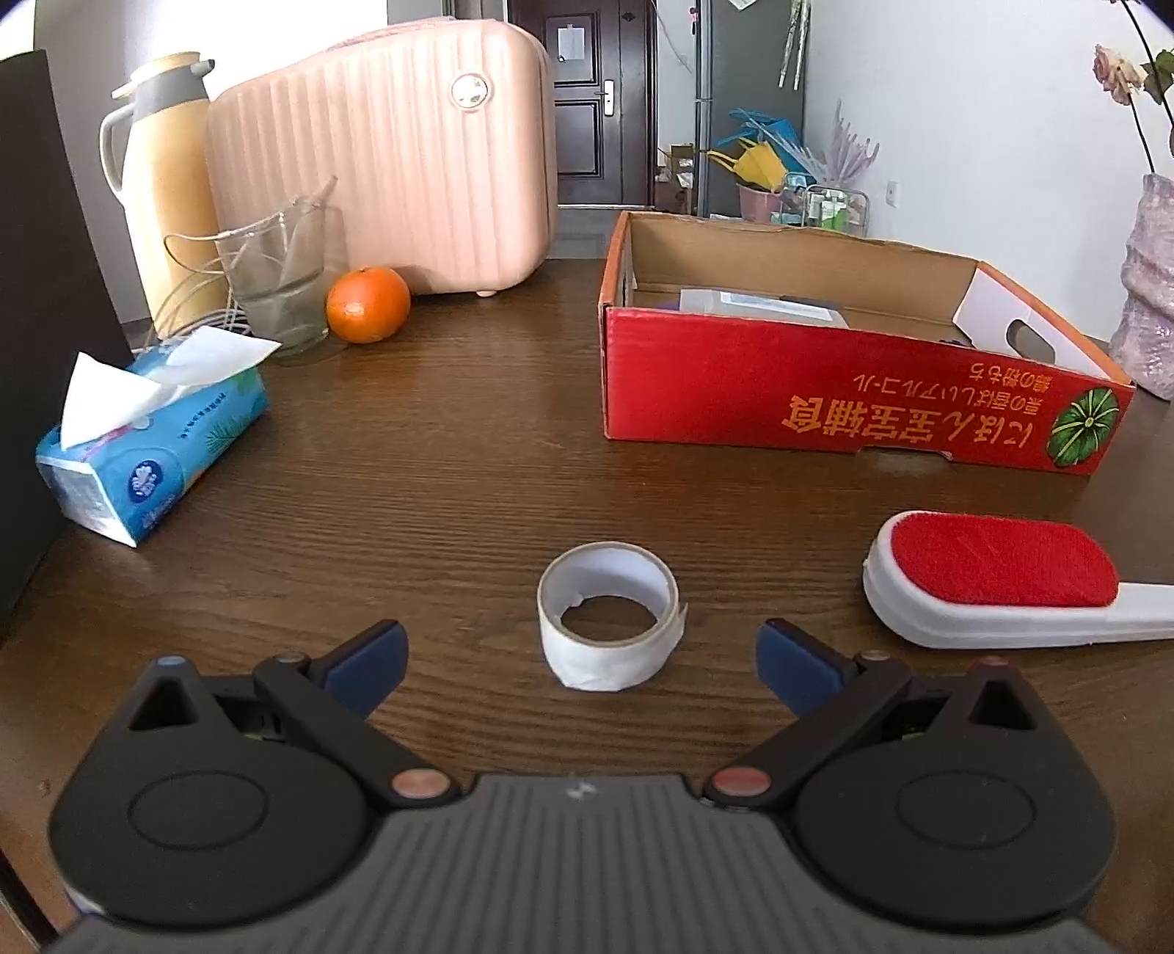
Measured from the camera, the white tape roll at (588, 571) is 19cm away.
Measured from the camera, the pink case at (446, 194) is 36cm away.
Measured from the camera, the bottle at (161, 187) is 35cm away.
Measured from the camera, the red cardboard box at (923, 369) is 22cm away.
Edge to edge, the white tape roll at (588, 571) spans 4cm.
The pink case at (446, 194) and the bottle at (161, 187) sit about 31cm from each other.
